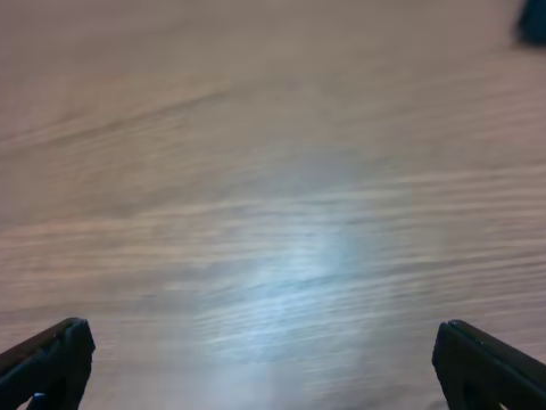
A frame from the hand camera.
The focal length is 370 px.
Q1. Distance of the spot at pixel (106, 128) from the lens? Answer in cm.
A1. Close to 36.2cm.

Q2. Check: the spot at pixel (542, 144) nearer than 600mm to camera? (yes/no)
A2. yes

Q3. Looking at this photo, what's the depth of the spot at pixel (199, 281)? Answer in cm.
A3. Somewhere near 29.9cm.

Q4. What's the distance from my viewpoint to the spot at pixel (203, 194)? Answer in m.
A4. Somewhere near 0.326m.

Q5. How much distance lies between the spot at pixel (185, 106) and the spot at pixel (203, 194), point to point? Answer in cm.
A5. The distance is about 9.7cm.

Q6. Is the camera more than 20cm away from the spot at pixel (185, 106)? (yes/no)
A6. yes

